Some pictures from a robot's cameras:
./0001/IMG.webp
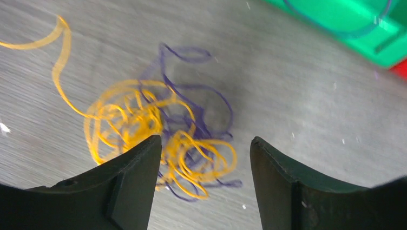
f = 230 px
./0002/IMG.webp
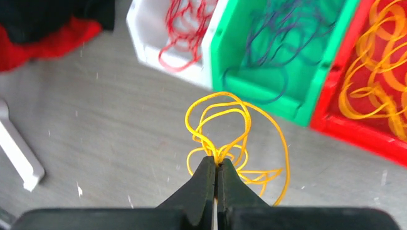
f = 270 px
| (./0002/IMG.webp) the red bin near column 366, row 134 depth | 25.2 cm |
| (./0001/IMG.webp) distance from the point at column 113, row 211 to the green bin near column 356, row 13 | 17.9 cm |
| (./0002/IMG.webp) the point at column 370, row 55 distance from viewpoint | 29.3 cm |
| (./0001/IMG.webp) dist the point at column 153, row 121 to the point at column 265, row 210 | 13.3 cm |
